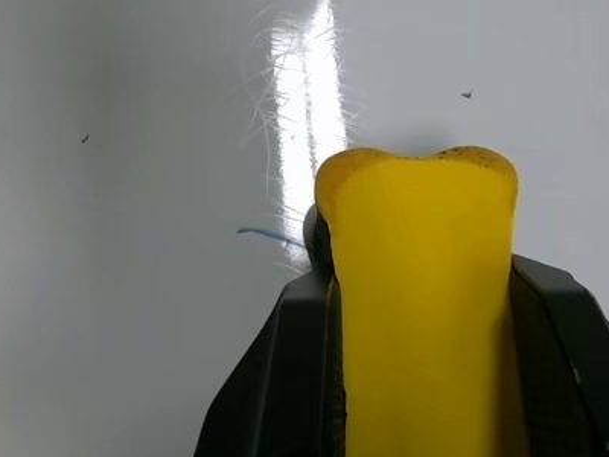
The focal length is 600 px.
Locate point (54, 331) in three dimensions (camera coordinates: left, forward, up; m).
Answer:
(0.043, 0.107, -0.018)

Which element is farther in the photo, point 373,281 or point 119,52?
point 119,52

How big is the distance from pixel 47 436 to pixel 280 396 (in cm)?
5.7

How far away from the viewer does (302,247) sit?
11.5cm

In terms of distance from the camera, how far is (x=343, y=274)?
8.9cm

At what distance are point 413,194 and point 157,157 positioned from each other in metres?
0.050

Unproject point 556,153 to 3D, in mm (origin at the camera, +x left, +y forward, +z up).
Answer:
(-53, 122, 16)

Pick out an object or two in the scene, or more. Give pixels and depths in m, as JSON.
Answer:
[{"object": "yellow bone", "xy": [425, 352], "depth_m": 0.084}, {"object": "short thin blue ink stroke", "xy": [271, 235], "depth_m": 0.114}]

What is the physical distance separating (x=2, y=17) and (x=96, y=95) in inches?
0.90

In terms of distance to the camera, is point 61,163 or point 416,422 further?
point 61,163

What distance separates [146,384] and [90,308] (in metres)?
0.017

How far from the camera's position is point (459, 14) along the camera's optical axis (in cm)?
12.7

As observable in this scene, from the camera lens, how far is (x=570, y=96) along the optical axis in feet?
0.411

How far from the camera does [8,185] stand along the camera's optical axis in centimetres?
11.2

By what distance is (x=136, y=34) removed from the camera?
11.9 cm

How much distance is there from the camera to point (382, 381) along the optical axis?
83 millimetres

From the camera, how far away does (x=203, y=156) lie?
116mm

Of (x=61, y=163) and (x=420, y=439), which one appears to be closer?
(x=420, y=439)
